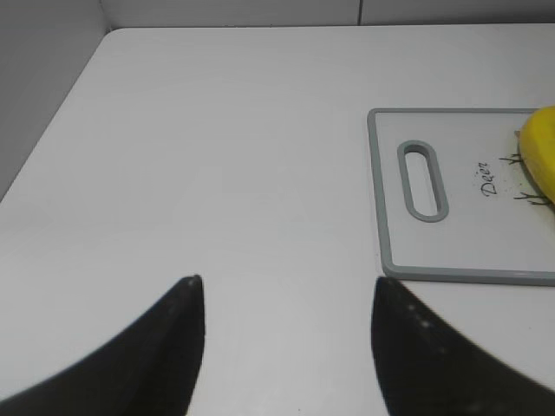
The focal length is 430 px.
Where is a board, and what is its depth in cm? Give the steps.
Position in the image: (460, 235)
Edges: (375, 197), (545, 197)
Span in pixels = 545 - 375 = 170 px
True span ≈ 15.9 cm
Distance from the camera = focal length * true span / span in pixels = 430 * 15.9 / 170 = 40.2 cm
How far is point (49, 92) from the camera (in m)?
0.54
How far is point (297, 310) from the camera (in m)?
0.35
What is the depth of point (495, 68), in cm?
56.4
